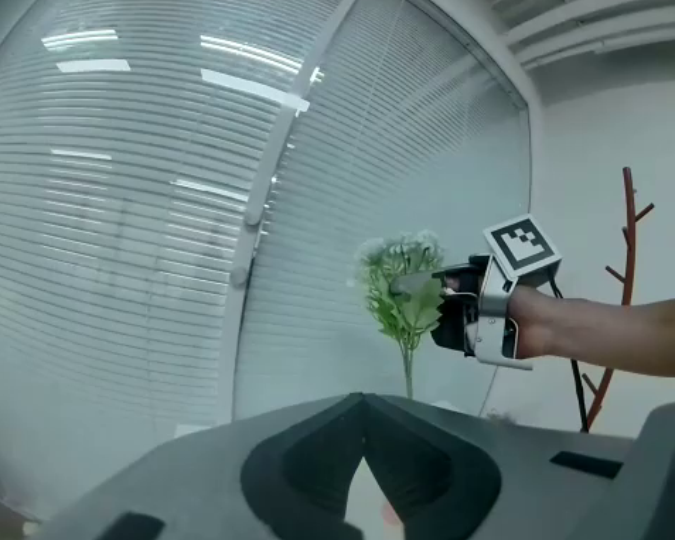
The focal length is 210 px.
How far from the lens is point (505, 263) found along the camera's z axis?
16.9 centimetres

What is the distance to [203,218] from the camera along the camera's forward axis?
1.155 ft

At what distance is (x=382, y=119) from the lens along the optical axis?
48.6 cm

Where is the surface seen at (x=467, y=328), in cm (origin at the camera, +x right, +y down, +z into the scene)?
(14.1, 6.3, 20.1)

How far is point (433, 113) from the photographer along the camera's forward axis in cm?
55.1

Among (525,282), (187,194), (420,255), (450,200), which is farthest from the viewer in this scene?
(450,200)

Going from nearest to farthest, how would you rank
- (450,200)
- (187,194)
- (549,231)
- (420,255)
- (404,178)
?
(420,255) < (187,194) < (404,178) < (450,200) < (549,231)

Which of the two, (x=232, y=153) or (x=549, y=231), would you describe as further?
(x=549, y=231)

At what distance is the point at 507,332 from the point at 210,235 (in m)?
0.457

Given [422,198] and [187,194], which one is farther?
[422,198]

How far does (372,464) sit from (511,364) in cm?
16.8

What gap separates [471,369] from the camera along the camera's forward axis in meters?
0.702

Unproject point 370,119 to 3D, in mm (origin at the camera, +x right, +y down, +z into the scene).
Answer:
(73, -376, 473)

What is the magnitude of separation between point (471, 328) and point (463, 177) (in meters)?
0.617

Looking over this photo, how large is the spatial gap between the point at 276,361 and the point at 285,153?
0.428 m

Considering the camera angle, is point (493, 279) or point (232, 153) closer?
point (493, 279)

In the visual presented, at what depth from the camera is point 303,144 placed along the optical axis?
42.0cm

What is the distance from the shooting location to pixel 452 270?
0.696 feet

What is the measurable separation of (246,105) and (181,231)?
0.272 metres

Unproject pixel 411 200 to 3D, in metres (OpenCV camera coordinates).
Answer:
(0.190, -0.187, 0.531)

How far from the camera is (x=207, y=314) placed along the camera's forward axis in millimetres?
361

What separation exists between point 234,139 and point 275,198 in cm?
14.0

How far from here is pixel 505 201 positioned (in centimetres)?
72.3
